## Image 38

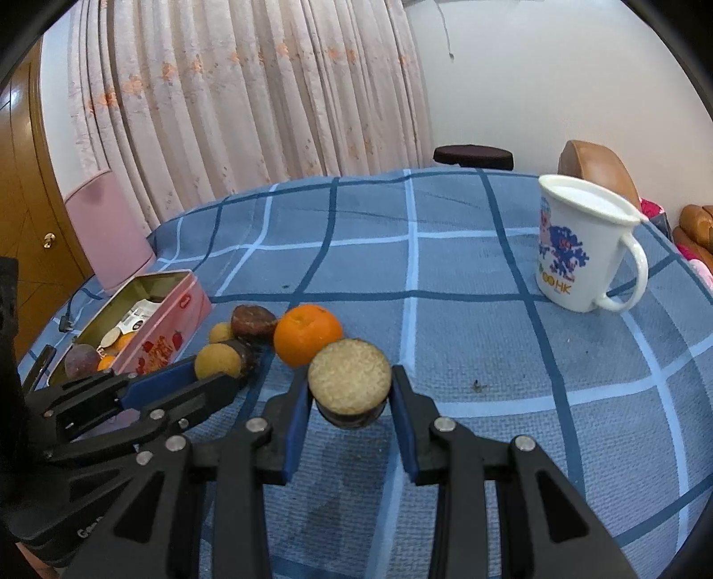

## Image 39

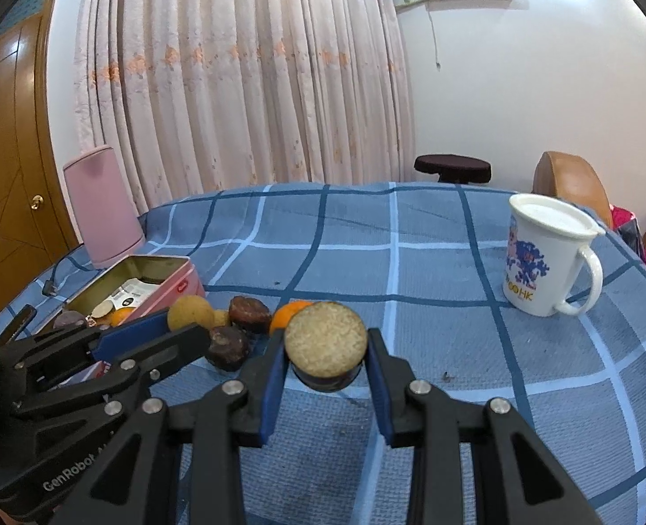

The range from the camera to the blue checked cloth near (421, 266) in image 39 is 11.3 inches.
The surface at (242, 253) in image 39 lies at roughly 14.2 inches from the camera.
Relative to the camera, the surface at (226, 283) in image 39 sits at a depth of 11.9 inches.
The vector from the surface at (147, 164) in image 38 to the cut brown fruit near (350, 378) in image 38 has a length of 46.6 inches.
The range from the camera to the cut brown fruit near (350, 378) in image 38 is 4.0 inches.
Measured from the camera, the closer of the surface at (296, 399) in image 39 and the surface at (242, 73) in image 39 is the surface at (296, 399) in image 39.
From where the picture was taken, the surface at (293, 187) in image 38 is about 14.8 inches away.
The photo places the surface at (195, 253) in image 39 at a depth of 15.7 inches.
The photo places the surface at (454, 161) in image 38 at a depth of 63.9 inches.
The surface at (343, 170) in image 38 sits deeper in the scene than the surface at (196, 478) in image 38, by 57.5 inches.
